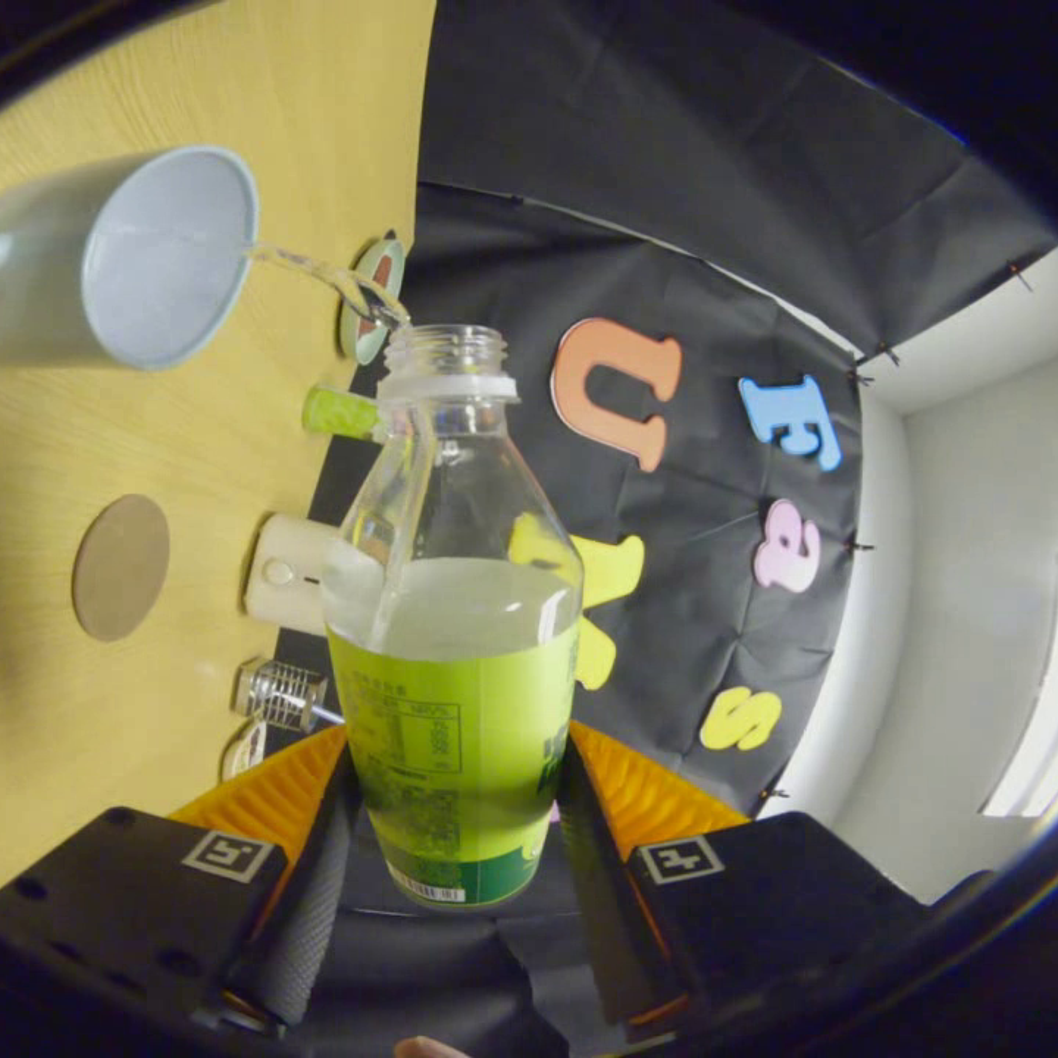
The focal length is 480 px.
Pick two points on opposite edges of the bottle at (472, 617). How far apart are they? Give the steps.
Real size ≈ 5.4 cm
Edge pixels: (325, 617), (578, 617)
Size in the image = 578 − 325 = 253 px
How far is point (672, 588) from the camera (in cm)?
91.2
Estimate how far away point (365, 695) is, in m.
0.096
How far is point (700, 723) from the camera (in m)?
0.932
